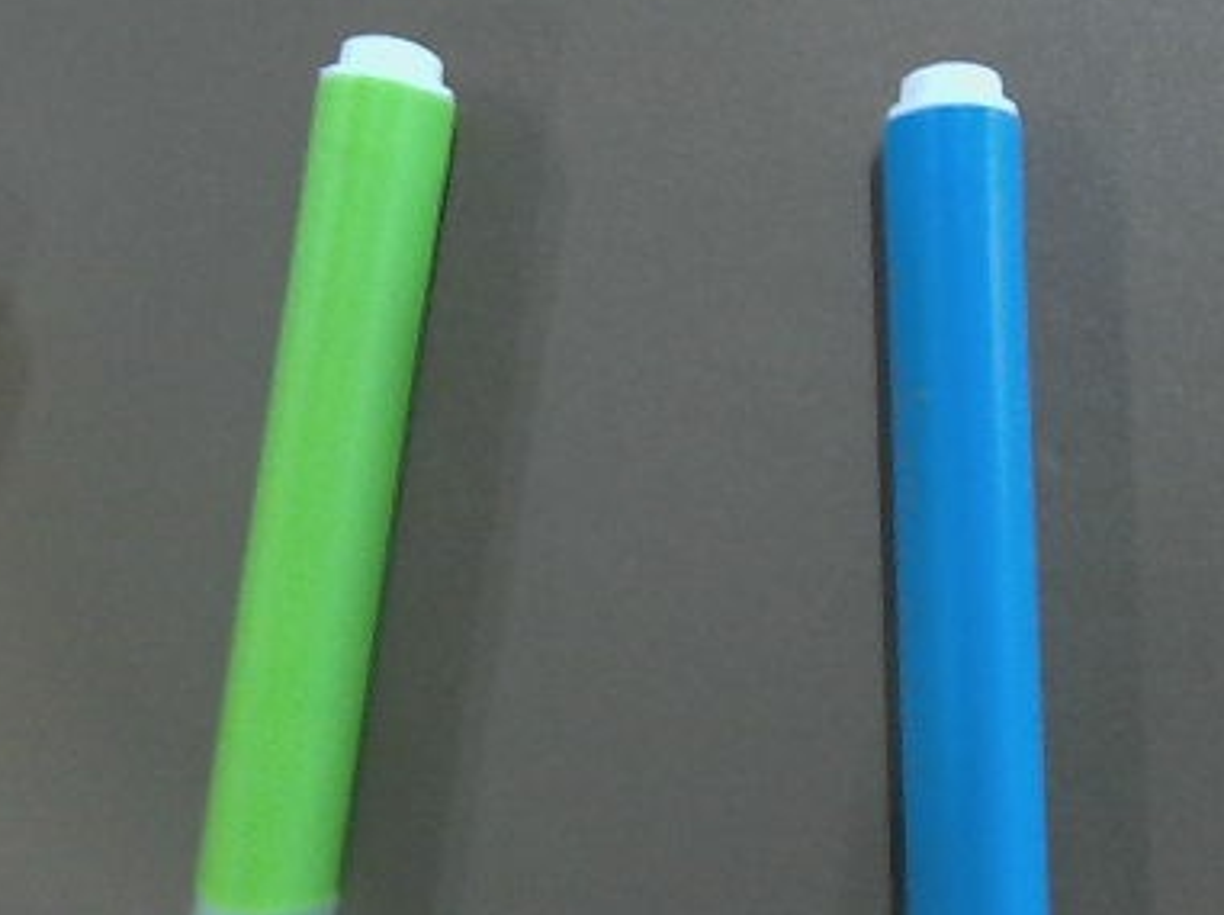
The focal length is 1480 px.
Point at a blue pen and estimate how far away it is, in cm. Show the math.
Pixel: (962, 563)
Edge pixels: (895, 573), (1036, 568)
Apparent span = sqrt((1036 - 895)^2 + (573 - 568)^2) = 141 px
Physical span: about 1.6 cm
Depth = focal length * physical span / apparent span = 1480 * 1.6 / 141 = 16.8 cm
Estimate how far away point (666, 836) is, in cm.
17.1
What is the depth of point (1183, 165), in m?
0.18
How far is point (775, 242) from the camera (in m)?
0.18
